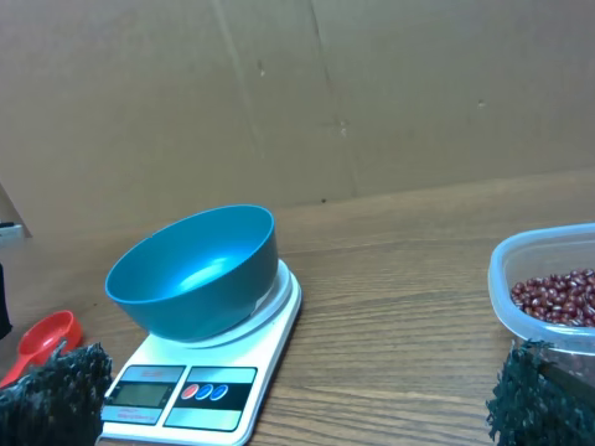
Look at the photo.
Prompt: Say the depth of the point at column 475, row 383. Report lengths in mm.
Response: 288mm

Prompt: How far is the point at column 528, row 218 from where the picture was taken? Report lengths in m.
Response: 0.453m

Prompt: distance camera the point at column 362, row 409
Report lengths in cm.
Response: 29.7cm

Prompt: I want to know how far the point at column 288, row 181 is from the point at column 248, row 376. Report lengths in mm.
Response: 390mm

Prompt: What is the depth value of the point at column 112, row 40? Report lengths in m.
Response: 0.635m

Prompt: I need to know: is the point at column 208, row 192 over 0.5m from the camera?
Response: Yes

